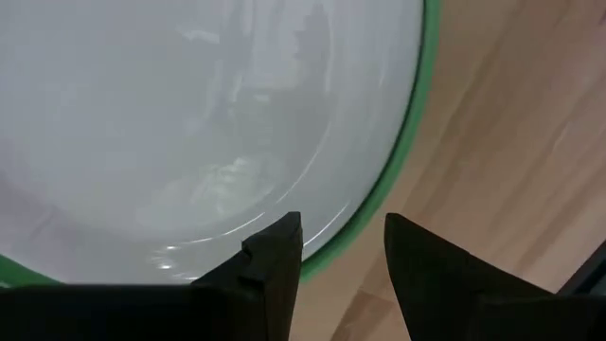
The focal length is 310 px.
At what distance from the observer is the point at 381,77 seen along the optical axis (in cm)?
12.6

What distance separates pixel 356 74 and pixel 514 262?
126mm

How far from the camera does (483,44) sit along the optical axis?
0.398 ft

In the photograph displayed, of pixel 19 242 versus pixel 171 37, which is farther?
pixel 19 242

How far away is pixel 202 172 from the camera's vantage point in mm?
142

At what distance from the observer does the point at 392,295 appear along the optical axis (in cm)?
17.1

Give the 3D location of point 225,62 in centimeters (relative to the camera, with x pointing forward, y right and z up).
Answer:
(12.3, -3.2, 4.5)

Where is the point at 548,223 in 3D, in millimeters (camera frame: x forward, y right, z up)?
(146, 117, -24)

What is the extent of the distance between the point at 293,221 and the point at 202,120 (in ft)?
0.214

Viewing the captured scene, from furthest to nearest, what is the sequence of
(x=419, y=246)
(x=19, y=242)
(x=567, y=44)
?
(x=19, y=242) → (x=567, y=44) → (x=419, y=246)

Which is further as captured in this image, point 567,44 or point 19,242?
point 19,242

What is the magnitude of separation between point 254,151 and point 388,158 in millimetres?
61

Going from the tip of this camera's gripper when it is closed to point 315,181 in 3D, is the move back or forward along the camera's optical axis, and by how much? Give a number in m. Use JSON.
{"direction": "forward", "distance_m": 0.036}

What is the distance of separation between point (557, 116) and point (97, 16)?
0.192 m

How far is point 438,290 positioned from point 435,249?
0.011 metres

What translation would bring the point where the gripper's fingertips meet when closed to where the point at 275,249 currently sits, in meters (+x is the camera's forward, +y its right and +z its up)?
(-0.034, -0.018, 0.000)

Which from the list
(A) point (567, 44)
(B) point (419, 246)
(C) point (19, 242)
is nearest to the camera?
(B) point (419, 246)

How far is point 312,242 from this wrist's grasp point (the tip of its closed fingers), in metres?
0.050

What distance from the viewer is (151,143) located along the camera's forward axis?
0.441ft

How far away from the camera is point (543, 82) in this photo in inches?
4.88

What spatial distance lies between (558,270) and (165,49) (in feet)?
0.696

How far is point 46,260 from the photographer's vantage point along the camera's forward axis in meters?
0.151

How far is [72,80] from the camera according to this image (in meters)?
0.126

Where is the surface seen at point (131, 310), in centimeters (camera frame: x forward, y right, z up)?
(3.5, -2.0, -1.6)

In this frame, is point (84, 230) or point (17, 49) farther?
point (84, 230)

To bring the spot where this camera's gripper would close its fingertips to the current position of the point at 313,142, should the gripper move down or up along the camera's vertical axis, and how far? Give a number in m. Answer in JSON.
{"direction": "up", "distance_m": 0.033}

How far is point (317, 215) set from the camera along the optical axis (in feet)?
0.499
